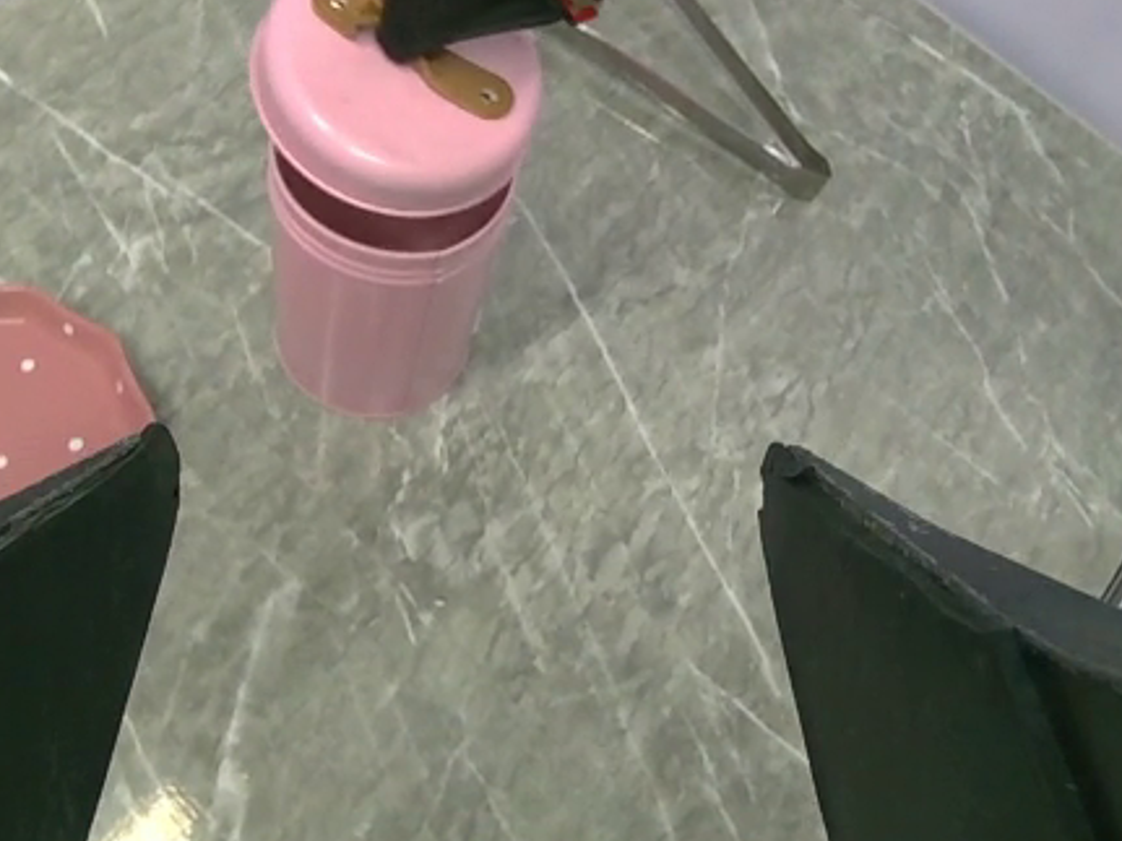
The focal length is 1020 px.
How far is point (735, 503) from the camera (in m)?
0.547
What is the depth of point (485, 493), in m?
0.525
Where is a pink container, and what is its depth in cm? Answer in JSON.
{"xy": [391, 183], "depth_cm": 35.7}
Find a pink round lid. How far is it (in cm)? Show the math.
Position in the image: (350, 113)
Edges: (269, 14), (517, 167)
Size in pixels = sqrt((517 - 269)^2 + (167 - 14)^2) = 291 px
Real size ≈ 10.4 cm
Distance from the camera = focal length * real size / size in pixels = 1020 * 10.4 / 291 = 36.5 cm
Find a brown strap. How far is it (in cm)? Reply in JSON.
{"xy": [350, 9], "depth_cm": 36.4}
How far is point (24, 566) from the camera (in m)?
0.103
